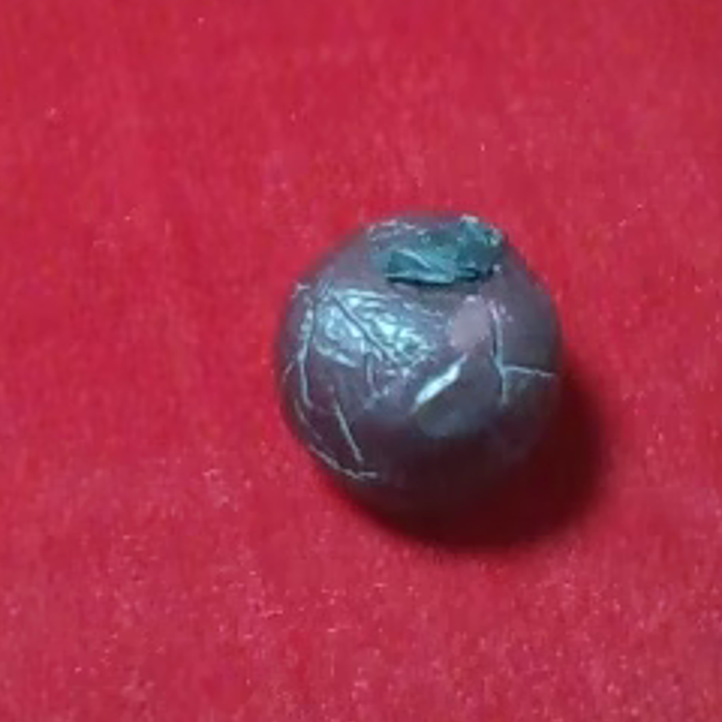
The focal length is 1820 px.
(1) Please work out how wide the wrinkled dark purple fruit is.
Solution: approx. 5.9 cm
(2) Quick one: depth of the wrinkled dark purple fruit?
Solution: approx. 36.7 cm
